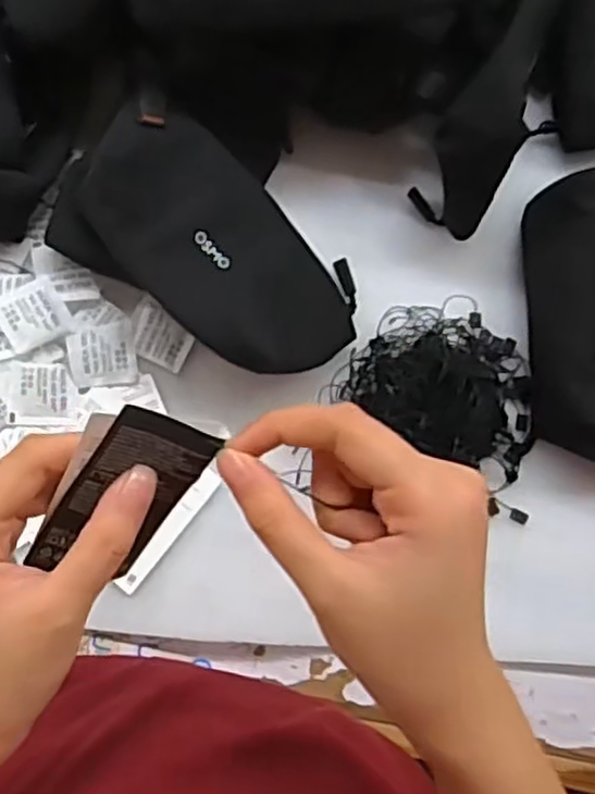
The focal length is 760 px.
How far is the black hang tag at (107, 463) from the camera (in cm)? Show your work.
Edge pixels: (129, 405), (51, 571)
Actual size ≈ 6.8 cm
Apparent size = √((129 − 51)² + (571 − 405)²) = 183 px
Depth = focal length × actual size ÷ apparent size = 760 × 6.8 ÷ 183 = 28.2 cm
